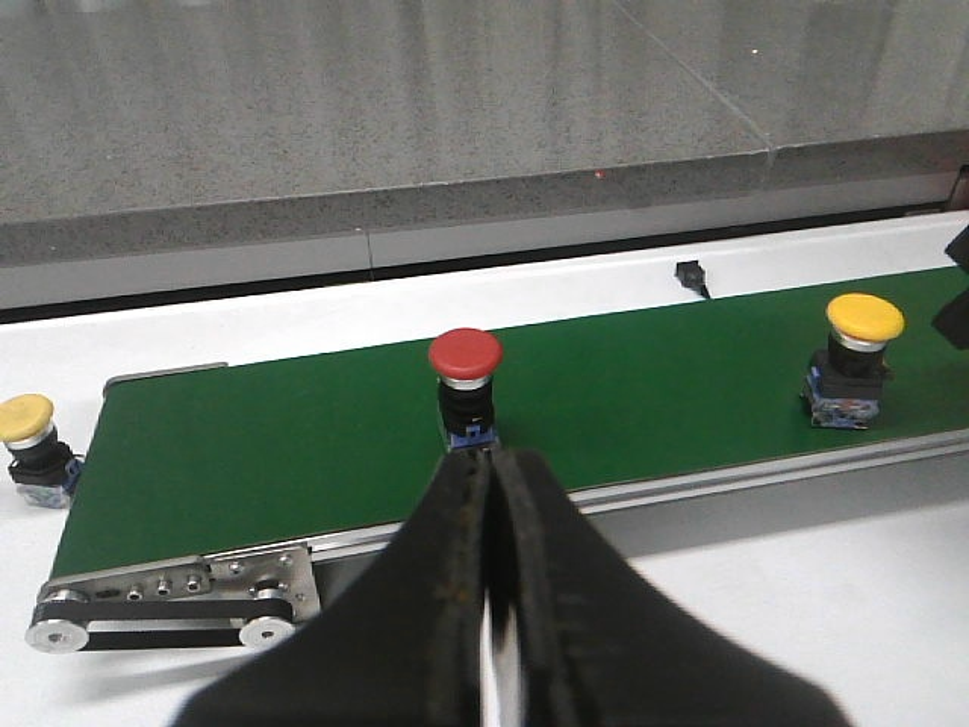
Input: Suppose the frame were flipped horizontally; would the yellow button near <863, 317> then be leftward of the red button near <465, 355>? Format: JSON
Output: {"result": "yes"}
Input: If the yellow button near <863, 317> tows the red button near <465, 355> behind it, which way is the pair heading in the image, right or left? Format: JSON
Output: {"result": "right"}
